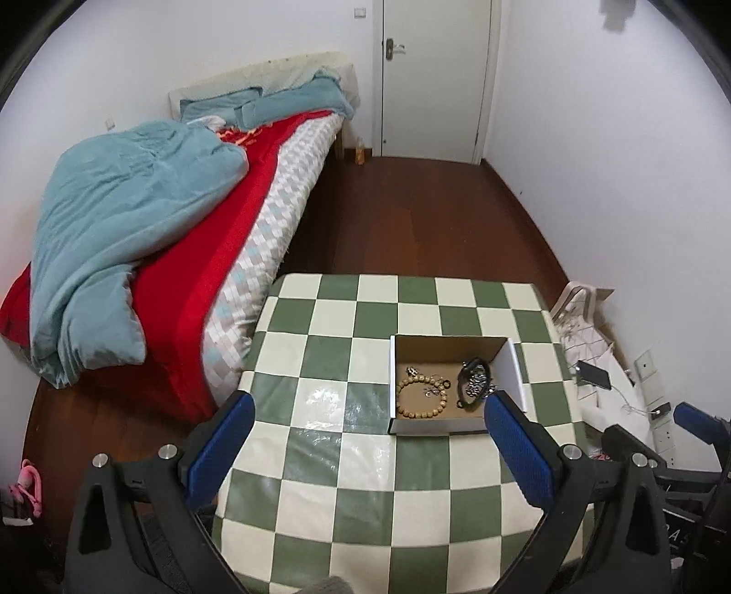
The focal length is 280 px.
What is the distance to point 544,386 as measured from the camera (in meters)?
0.397

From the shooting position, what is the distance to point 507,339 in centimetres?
38.0

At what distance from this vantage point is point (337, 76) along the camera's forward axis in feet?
4.775

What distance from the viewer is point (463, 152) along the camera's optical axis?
6.585 feet

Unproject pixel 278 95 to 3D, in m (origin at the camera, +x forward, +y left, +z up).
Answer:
(1.448, 0.614, 1.486)

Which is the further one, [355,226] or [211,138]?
[355,226]

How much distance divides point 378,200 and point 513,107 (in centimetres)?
120.3

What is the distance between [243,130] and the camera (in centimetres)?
134.4

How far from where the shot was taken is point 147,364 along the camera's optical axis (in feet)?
1.409

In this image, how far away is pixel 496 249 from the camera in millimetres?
1335

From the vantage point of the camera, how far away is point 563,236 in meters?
1.112

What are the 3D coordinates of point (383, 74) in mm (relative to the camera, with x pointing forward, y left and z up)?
(1517, -117, 1737)

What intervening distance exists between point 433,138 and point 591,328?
189.6 centimetres

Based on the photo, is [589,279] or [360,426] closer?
[360,426]

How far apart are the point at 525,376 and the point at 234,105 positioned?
7.571 ft

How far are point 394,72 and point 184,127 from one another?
1.578m

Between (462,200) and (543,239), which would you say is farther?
(462,200)

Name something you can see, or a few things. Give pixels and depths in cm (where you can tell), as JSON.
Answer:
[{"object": "white door", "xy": [434, 78], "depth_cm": 151.0}, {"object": "bed", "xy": [270, 220], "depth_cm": 68.0}, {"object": "teal quilt", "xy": [119, 238]}]
